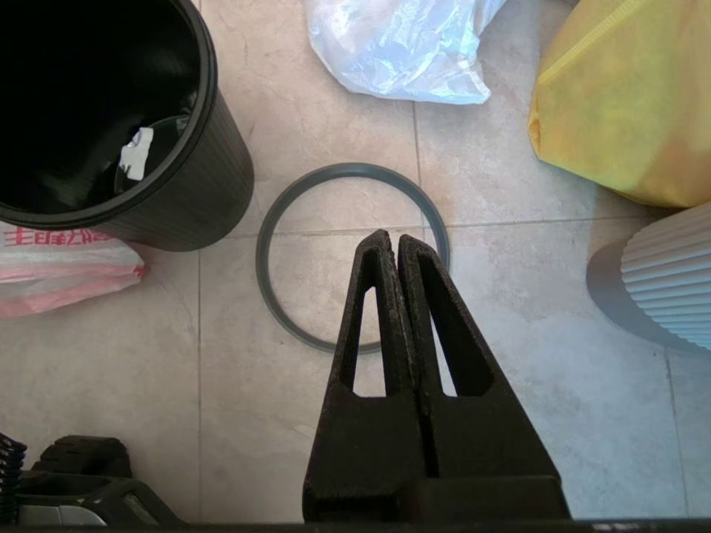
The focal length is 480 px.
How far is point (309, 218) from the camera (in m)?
0.643
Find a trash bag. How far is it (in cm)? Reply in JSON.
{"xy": [394, 45], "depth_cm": 56.9}
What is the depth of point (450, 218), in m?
0.636
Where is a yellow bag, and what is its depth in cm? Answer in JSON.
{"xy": [673, 115], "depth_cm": 45.8}
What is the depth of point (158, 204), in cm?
41.7
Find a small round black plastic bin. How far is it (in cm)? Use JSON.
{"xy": [48, 75], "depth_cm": 51.0}
